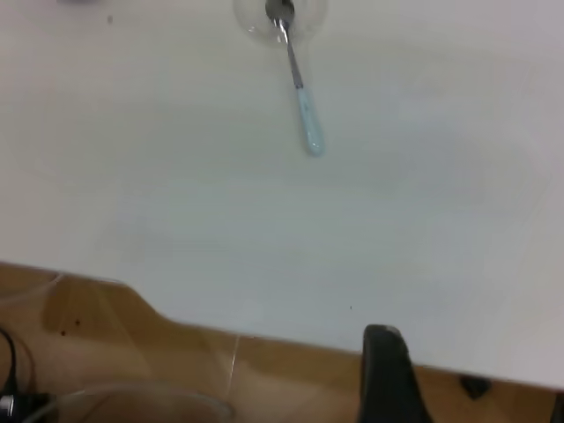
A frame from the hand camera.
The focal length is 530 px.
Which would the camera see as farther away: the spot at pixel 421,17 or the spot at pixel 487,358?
spot at pixel 421,17
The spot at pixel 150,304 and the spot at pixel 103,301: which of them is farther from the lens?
spot at pixel 103,301
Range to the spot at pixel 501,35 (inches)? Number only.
19.7
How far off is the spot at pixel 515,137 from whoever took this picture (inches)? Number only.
18.6
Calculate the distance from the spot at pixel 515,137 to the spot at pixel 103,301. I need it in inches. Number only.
37.5
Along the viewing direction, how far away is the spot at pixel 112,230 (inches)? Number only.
18.3
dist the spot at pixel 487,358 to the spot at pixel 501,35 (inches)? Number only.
11.5
